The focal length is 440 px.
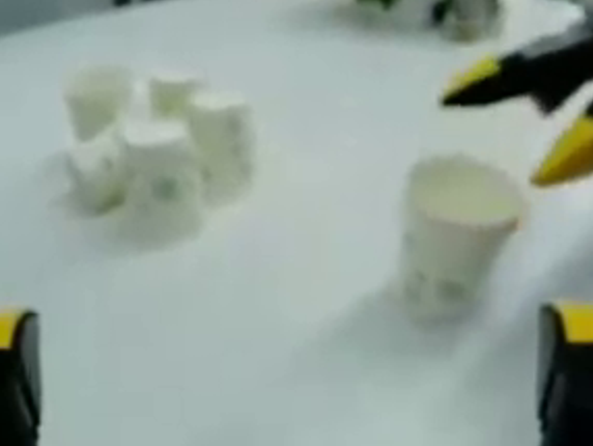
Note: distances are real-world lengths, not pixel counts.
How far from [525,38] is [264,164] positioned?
32.82 inches

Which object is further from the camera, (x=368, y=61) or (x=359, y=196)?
(x=368, y=61)

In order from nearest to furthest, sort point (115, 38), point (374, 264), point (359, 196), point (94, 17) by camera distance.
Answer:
point (374, 264)
point (359, 196)
point (115, 38)
point (94, 17)

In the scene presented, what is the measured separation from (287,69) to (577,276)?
0.505 m

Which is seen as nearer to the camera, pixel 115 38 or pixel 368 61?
pixel 368 61

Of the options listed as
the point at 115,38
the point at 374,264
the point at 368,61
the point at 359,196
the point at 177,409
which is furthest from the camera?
the point at 115,38

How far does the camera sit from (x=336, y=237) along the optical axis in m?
0.347

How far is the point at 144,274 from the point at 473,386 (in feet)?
0.759

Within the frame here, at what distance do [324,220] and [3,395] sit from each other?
1.005ft

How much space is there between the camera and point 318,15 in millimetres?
958

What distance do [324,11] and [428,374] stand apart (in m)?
0.958

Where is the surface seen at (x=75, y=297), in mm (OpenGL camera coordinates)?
(-151, -59, -280)

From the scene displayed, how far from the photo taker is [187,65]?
2.149 ft

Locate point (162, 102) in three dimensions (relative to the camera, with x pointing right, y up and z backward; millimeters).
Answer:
(-119, 104, -369)

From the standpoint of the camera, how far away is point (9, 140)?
44.1 cm

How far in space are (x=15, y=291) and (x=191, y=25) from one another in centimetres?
76.3

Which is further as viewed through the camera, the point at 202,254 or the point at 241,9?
the point at 241,9

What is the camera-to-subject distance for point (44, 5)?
897mm

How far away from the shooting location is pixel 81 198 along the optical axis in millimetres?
350

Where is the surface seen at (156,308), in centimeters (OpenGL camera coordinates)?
(-9.1, -6.0, -28.3)

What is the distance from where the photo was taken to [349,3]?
1.108 m

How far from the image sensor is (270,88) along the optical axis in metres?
0.583

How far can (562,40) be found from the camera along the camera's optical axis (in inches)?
9.93
